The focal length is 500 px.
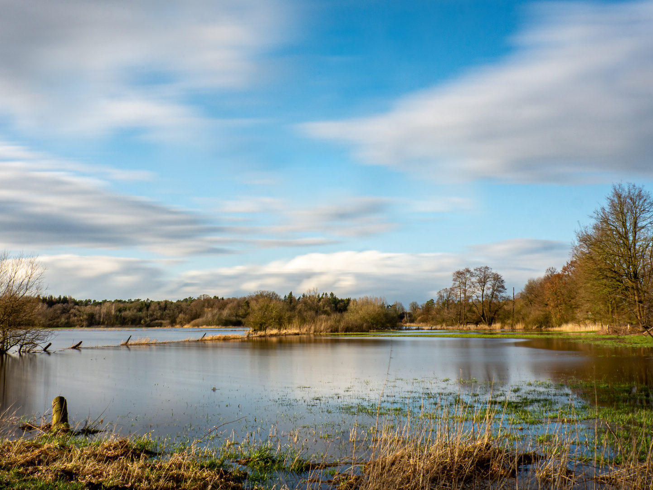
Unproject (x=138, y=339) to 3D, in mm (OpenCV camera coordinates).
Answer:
(-17216, 8645, 44563)

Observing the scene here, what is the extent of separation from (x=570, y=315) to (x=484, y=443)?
170 ft

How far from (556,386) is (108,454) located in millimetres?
13763

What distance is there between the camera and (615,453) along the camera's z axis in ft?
28.5

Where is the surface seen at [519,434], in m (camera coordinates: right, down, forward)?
(3.79, 3.74, 10.05)

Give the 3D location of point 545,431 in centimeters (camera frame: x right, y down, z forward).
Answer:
(435, 372, 1021)

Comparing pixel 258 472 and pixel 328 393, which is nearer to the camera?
pixel 258 472

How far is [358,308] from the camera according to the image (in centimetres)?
6904

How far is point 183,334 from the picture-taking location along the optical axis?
6583 cm

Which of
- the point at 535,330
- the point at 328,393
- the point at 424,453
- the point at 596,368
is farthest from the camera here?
the point at 535,330

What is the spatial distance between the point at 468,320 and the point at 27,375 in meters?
65.1

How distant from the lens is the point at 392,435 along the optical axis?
8.83 metres

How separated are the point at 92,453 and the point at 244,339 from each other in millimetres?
42653

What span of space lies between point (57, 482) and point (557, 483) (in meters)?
6.82

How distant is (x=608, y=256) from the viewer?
35.1 meters

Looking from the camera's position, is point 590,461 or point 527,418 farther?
point 527,418

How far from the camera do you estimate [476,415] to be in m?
11.5

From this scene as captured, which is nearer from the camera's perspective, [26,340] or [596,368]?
[596,368]

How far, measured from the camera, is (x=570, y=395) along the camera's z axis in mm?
14577

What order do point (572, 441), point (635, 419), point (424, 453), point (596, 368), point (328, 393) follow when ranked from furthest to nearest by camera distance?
point (596, 368), point (328, 393), point (635, 419), point (572, 441), point (424, 453)

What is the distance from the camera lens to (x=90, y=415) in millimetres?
12374

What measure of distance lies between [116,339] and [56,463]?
4909cm

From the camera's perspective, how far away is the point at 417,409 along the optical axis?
12908 millimetres
